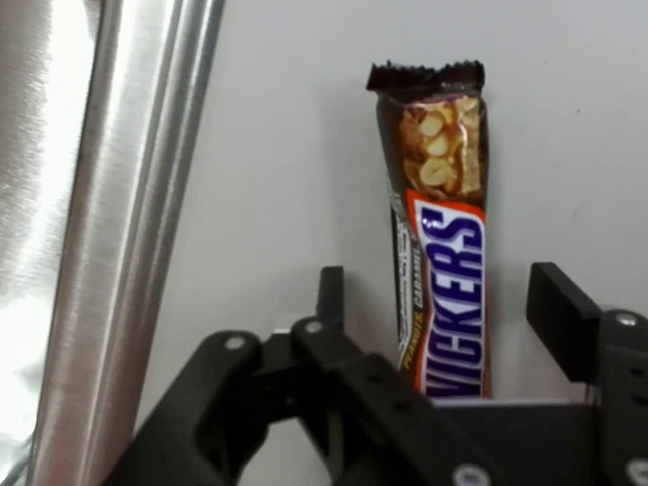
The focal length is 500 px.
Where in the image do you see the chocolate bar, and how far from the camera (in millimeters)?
[442,235], 138 millimeters

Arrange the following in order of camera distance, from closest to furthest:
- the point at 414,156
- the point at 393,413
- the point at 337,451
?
the point at 393,413, the point at 337,451, the point at 414,156

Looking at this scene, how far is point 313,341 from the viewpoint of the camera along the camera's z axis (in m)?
0.117

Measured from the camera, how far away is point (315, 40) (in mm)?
154

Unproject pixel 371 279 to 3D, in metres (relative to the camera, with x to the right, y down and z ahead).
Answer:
(0.017, 0.013, 0.174)

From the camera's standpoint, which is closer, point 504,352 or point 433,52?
point 433,52

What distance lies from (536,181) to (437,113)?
0.051 m

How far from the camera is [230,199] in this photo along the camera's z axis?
0.555 feet

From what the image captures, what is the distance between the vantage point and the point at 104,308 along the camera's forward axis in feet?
0.592

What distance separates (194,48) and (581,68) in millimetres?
120

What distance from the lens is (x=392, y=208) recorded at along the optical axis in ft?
0.501

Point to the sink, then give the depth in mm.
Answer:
(121, 235), 172 mm

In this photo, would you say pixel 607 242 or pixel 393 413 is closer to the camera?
pixel 393 413

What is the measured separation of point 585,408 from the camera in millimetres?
93

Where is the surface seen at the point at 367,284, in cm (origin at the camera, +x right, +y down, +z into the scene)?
(1.5, 1.5, 17.4)

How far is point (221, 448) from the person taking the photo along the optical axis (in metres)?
0.096

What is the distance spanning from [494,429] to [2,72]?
0.178 metres

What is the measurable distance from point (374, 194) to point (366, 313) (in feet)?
0.142

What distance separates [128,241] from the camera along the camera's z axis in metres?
0.172
